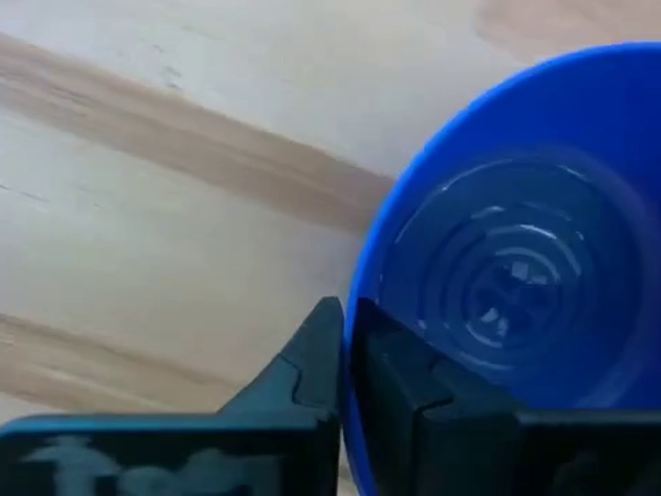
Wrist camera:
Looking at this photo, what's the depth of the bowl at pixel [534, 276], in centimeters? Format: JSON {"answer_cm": 13.6}
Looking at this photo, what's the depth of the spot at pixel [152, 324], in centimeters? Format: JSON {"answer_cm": 13.0}
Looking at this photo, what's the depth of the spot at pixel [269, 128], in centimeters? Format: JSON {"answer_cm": 12.3}
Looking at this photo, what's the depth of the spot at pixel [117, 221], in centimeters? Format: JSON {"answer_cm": 12.4}
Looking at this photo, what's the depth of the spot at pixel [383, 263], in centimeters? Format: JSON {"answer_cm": 12.6}
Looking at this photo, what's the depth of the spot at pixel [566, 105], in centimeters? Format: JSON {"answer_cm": 11.1}
